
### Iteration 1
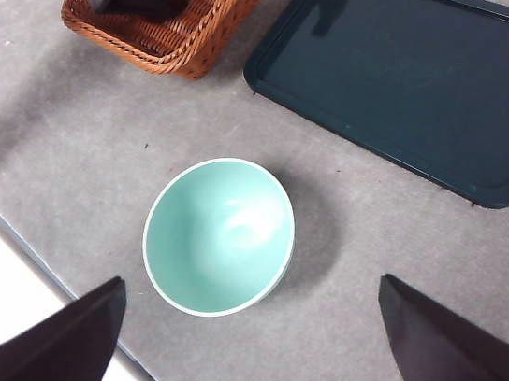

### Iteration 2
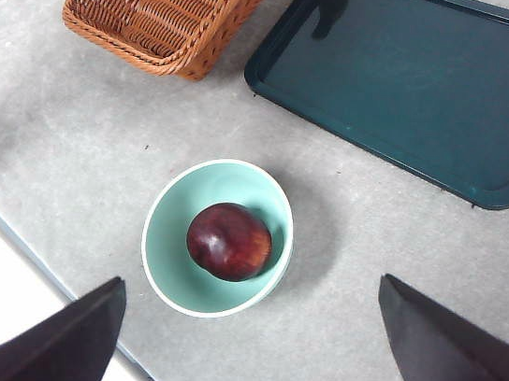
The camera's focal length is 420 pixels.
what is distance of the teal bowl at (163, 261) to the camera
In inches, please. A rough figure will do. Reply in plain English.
That's 13 inches.
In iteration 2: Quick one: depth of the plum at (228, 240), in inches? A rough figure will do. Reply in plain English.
12 inches.
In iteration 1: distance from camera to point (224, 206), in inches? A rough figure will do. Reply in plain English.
Its depth is about 14 inches.
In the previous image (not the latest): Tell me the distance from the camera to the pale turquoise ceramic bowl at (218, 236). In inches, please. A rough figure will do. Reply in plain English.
I'd say 14 inches.
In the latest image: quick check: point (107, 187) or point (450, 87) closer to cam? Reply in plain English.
Point (450, 87) is nearer.
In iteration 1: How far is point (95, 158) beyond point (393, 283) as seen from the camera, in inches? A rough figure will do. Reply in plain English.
Just about 13 inches.
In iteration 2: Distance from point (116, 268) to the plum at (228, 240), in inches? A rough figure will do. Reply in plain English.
6 inches or so.
